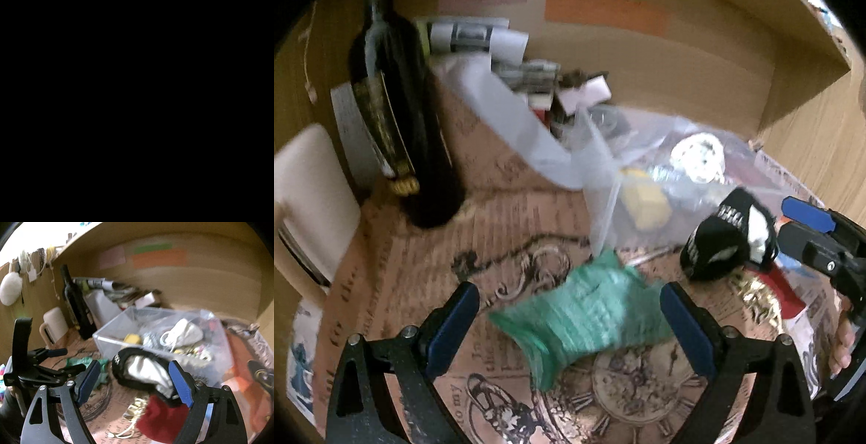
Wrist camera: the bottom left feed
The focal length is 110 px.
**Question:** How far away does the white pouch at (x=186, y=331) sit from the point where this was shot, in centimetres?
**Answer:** 19.9 cm

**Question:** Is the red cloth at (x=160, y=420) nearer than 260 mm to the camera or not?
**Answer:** yes

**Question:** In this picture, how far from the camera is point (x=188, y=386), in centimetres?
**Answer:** 6.7 cm

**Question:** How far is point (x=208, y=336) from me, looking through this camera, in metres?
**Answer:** 0.259 m

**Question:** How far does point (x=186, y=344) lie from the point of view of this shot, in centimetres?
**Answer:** 20.8 cm

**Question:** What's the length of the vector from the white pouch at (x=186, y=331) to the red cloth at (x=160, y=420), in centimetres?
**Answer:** 17.2 cm

